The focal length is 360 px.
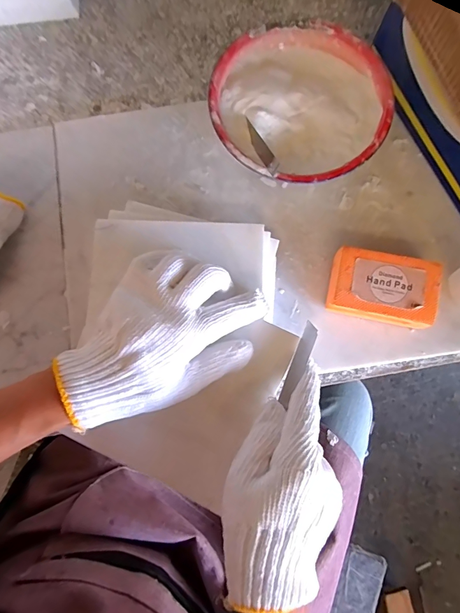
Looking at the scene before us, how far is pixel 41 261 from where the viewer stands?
36.4cm

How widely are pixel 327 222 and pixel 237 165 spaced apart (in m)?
0.112

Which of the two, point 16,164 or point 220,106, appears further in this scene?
point 16,164

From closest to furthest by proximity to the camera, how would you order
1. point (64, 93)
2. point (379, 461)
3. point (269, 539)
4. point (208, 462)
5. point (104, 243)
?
point (269, 539)
point (208, 462)
point (104, 243)
point (64, 93)
point (379, 461)

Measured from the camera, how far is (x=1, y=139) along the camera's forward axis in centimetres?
39.3

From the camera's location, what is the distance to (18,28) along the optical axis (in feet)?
1.394

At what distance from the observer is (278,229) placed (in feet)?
1.199

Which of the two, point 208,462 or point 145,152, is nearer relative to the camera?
point 208,462

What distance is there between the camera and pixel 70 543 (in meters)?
0.340

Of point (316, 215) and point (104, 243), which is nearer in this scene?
point (104, 243)

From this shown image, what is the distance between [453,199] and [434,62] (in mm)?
126

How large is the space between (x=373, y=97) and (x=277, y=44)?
0.357ft

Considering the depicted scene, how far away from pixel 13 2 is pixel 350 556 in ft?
2.584

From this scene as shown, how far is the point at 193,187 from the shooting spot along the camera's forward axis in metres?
0.373

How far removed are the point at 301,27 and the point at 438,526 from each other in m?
1.268

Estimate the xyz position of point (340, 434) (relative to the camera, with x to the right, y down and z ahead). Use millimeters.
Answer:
(142, 164, 458)

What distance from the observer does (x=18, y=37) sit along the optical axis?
0.422 m

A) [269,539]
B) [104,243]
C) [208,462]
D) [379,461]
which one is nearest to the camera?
[269,539]

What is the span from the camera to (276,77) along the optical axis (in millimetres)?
356

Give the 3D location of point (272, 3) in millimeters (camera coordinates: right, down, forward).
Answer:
(50, -356, 419)

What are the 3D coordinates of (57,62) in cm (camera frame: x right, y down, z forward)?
(-20.0, -28.3, 41.3)

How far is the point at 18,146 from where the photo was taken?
387mm

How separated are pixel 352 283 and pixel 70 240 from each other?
0.929 ft
